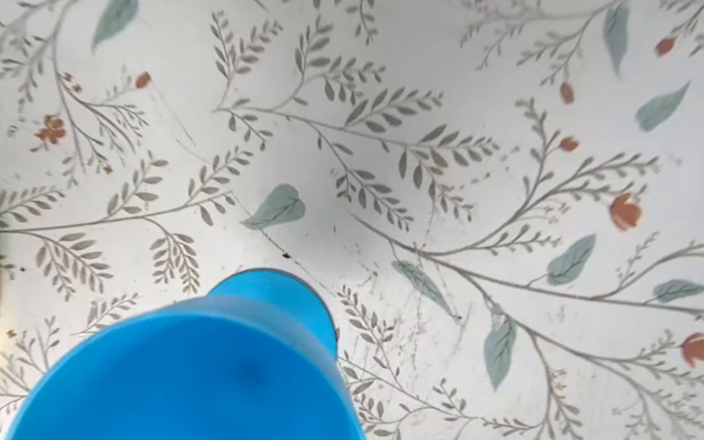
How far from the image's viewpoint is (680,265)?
0.295 meters

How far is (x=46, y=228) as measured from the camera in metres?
0.277

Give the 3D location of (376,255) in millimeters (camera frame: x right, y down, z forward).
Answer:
(11, 18, 286)

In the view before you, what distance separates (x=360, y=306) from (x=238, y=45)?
13.6 cm

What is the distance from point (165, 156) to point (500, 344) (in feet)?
0.623

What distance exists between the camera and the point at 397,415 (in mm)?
286

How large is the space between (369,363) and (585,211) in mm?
129

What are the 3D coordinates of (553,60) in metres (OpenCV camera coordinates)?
(0.098, -0.073, 0.292)

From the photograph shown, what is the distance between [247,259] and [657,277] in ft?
0.675

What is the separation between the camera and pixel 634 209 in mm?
294

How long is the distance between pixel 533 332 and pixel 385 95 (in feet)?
0.440

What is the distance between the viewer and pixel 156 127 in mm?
281

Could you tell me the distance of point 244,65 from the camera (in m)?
0.283

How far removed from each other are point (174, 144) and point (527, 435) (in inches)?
8.85

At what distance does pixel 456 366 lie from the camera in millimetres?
288

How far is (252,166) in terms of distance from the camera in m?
0.283

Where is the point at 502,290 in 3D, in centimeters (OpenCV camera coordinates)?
(7.4, 3.4, 29.0)

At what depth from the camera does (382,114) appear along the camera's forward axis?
28.7 cm
